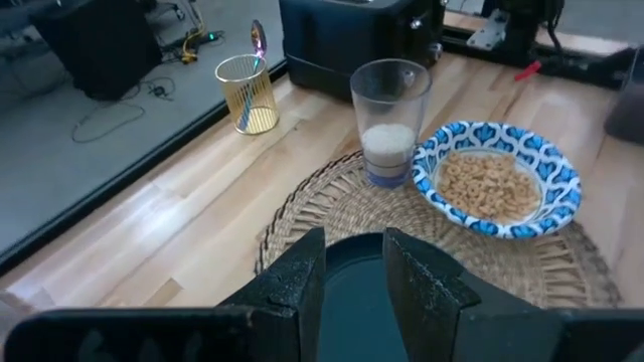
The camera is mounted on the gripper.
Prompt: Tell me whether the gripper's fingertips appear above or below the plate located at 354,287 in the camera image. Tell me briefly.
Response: In the camera image, the gripper's fingertips are above the plate located at 354,287.

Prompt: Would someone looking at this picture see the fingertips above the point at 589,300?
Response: Yes.

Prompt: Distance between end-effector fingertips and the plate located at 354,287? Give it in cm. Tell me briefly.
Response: Around 24.5 centimeters to the plate located at 354,287.

